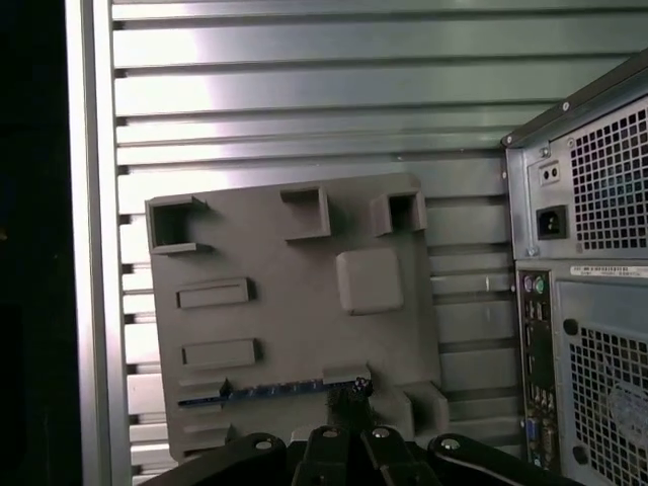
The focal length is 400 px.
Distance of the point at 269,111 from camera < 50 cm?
Yes.
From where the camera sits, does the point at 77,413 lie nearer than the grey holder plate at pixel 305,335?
No.
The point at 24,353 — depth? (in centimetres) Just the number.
106.1
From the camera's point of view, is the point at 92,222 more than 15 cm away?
Yes.
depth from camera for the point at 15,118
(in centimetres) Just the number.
109.1
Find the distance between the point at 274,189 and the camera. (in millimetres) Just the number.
316
